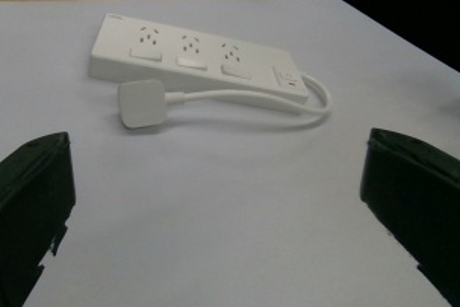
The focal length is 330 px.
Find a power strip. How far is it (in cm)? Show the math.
Pixel: (200, 61)
Endpoints: (94, 44), (304, 83)
Size in pixels = √((304 − 94)² + (83 − 44)²) = 214 px
Real size ≈ 21.0 cm
Depth = focal length × real size ÷ size in pixels = 330 × 21.0 ÷ 214 = 32.4 cm
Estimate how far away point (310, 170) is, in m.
0.283
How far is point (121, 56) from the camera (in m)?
0.296
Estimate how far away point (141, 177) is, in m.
0.236
